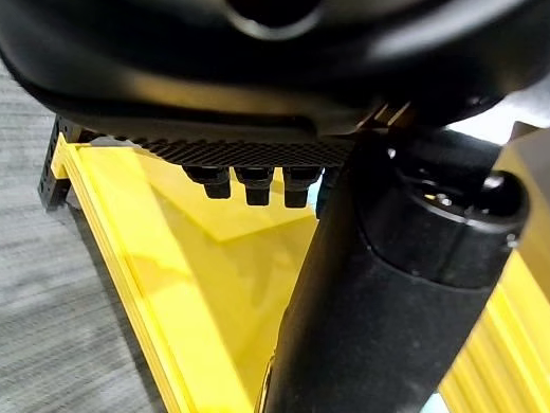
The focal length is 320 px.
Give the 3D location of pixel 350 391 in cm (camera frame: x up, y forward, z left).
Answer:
(-4.8, 8.1, -2.0)

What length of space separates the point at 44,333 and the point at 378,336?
55.8 centimetres

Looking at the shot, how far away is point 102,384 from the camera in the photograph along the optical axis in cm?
48.0

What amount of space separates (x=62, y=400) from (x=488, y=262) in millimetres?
578

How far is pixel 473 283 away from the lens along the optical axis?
65mm

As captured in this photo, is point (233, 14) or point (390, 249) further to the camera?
point (390, 249)

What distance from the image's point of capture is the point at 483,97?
0.197 feet

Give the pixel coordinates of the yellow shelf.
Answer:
[176, 294]

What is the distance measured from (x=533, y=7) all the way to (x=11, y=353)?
608 mm

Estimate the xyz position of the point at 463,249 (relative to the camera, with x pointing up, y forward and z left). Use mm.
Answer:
(-9, 62, -37)

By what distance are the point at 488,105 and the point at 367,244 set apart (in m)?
0.036

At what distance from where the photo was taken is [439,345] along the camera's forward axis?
0.071m

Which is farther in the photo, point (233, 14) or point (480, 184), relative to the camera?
point (480, 184)

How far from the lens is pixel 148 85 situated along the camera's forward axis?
5.5 cm

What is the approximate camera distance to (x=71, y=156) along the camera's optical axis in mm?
445

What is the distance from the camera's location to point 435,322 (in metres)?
0.069

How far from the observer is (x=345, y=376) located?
3.15 inches
